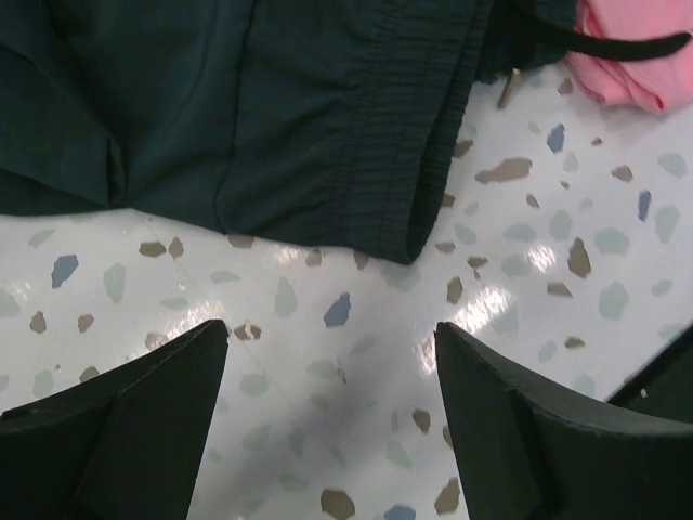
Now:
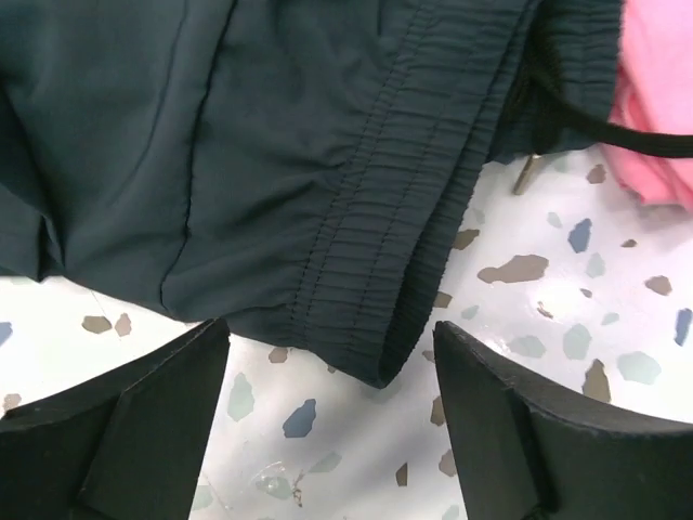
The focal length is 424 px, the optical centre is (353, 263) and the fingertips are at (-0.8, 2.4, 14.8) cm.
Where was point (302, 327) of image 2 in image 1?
[338, 219]
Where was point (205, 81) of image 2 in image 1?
[248, 13]
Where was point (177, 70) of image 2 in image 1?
[223, 6]
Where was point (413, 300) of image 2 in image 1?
[426, 192]
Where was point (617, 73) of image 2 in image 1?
out of view
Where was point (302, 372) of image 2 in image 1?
[336, 270]
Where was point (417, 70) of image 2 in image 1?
[414, 1]
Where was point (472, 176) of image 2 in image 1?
[466, 87]
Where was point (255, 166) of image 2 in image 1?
[287, 89]
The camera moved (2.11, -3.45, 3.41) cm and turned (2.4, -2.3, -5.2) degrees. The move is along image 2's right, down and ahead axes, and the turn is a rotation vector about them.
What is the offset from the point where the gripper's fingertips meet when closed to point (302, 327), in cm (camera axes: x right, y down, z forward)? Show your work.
Same point in image 1: (338, 219)
Lens distortion: small
With the camera's turn undone = (338, 219) rotated by (-2.4, 2.3, 5.2) degrees = (358, 236)
Shift in y = 236 - 327 = -91 px
Pixels from centre = 236 - 263 = -27 px
Depth = (focal length * move down - pixels from centre * move ahead) / shift = (424 * (-3.45) - (-27) * 3.41) / (-91) = (-1462.8 - (-92.07)) / (-91) = -1370.73 / (-91) = 15.1 cm
Right of the camera = (x - centre x) * depth / focal length = (302 - 353) * 15.1 / 424 = -1.8 cm
Down from the camera = (y - centre y) * depth / focal length = (327 - 263) * 15.1 / 424 = 2.3 cm
From the fingertips = (right, down, depth) - fingertips = (-1.8, 2.3, 15.1) - (-0.8, 2.4, 14.8) = (-1.0, -0.1, 0.3) cm
Would the fingertips close on that exact spot? yes
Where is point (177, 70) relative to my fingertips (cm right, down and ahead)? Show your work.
Same point in image 1: (223, 6)
Lens distortion: small
With the camera's turn undone = (223, 6) rotated by (-2.4, 2.3, 5.2) degrees = (266, 23)
Shift in x = 266 - 177 = 89 px
Pixels from centre = 266 - 353 = -87 px
Depth = (focal length * move right - pixels from centre * move ahead) / shift = (424 * 2.11 - (-87) * 3.41) / 89 = (894.64 - (-296.67)) / 89 = 1191.31 / 89 = 13.4 cm
Right of the camera: about -5.7 cm
Down from the camera: about -6.2 cm
From the fingertips = (right, down, depth) - fingertips = (-5.7, -6.2, 13.4) - (-0.8, 2.4, 14.8) = (-4.9, -8.6, -1.4) cm
Would the fingertips close on that exact spot? no
